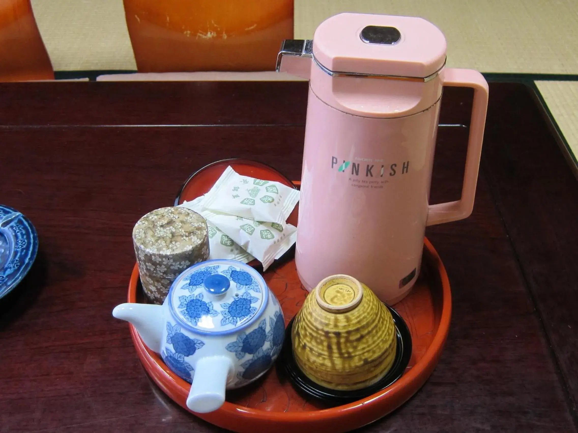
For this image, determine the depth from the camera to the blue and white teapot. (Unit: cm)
70.5 centimetres.
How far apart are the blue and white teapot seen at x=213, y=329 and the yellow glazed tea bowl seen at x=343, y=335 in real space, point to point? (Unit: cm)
11.1 centimetres.
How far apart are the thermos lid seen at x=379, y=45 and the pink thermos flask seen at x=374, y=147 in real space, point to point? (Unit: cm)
8.3 centimetres.
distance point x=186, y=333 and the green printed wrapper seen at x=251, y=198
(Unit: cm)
24.7 centimetres.
